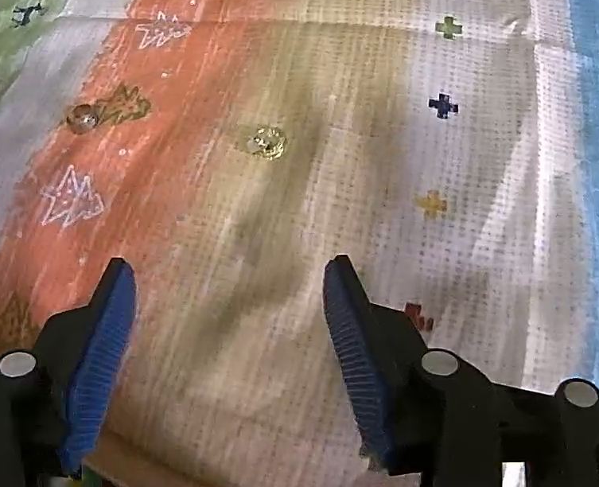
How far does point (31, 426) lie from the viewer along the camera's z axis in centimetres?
6.9

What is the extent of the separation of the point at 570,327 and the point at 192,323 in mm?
176

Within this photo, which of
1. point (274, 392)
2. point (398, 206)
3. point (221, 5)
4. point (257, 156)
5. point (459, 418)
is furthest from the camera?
point (221, 5)

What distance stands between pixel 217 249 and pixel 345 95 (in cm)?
10.9

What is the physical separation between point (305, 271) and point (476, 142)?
11.0cm

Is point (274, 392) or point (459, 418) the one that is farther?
point (274, 392)

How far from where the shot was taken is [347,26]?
27.8cm

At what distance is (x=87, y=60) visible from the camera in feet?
0.995

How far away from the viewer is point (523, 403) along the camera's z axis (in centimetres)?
8.2

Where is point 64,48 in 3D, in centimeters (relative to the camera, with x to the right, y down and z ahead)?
(-17.3, -14.1, 31.1)

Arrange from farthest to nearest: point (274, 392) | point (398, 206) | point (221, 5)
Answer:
point (221, 5) → point (398, 206) → point (274, 392)

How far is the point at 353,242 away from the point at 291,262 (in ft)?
0.100

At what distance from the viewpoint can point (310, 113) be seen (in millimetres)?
260

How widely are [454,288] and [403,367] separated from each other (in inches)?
5.41

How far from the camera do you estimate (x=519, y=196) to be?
225 mm

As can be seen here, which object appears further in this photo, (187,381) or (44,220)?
(44,220)

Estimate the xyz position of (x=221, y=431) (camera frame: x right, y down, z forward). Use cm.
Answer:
(-3.2, 8.4, 20.3)

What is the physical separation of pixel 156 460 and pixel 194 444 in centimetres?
2.0

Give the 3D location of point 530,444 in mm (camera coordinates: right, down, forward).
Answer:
(41, 37, 75)

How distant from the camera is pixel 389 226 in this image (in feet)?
0.762

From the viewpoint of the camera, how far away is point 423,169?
0.783ft

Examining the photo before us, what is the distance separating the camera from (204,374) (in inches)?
8.45

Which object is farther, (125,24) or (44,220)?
(125,24)
